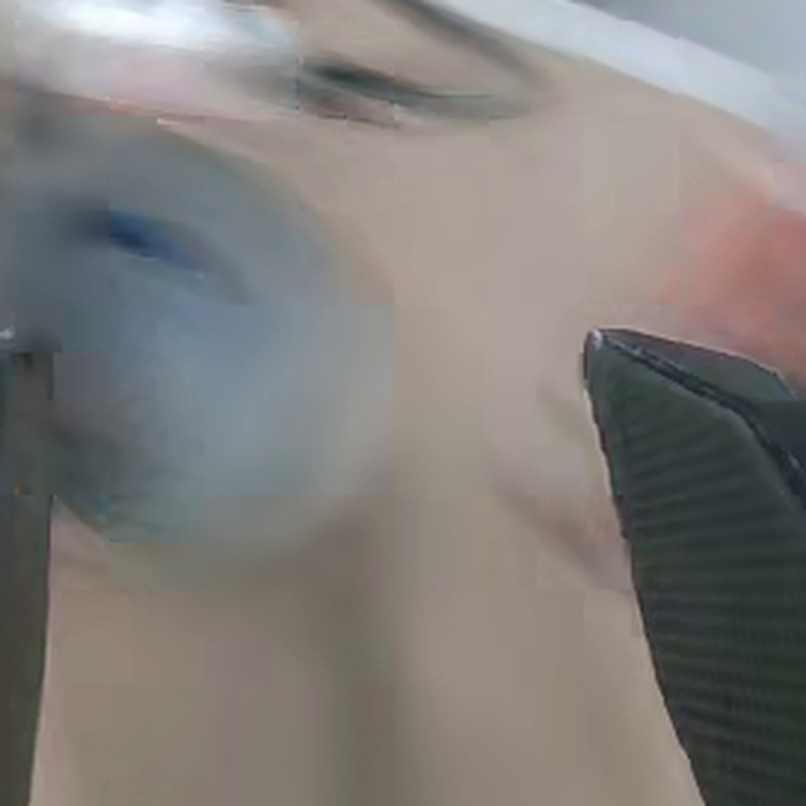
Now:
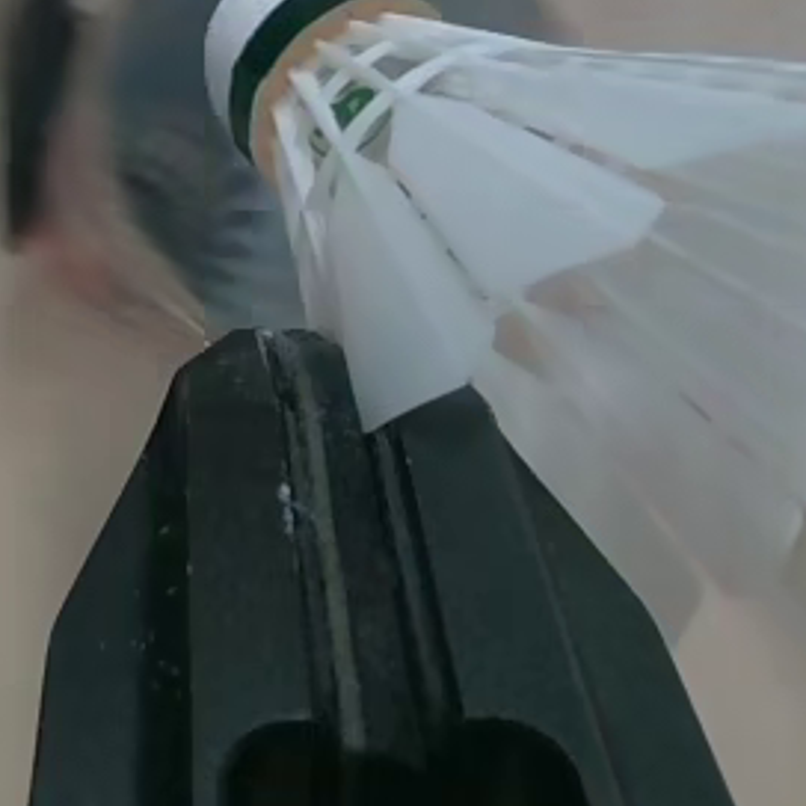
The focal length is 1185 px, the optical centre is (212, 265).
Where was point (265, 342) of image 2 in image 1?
on the gripper
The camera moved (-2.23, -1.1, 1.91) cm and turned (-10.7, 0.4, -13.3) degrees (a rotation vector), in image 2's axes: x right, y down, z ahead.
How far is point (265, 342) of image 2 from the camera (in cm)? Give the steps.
Same point in image 1: it moves with the camera, so can't triangulate
Estimated depth ≈ 8.0 cm
